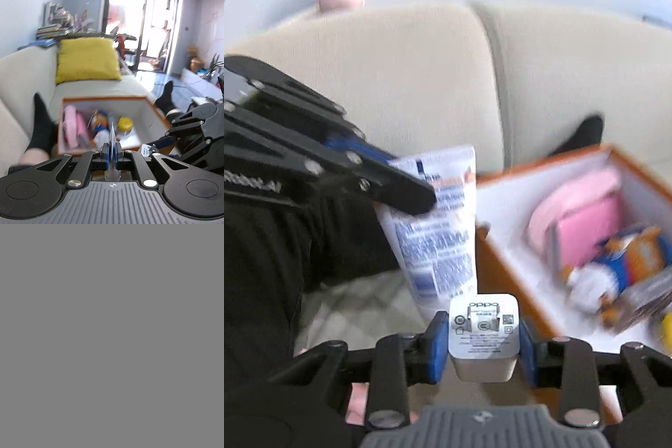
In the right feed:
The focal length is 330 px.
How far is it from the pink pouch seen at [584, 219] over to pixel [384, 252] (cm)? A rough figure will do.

22 centimetres

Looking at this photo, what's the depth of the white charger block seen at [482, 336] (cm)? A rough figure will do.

13 centimetres

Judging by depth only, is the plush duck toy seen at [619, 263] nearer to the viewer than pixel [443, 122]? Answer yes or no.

Yes

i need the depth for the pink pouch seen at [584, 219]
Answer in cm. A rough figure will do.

34 centimetres

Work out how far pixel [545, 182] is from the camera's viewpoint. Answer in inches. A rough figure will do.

14 inches

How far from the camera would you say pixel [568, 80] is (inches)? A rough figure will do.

19 inches

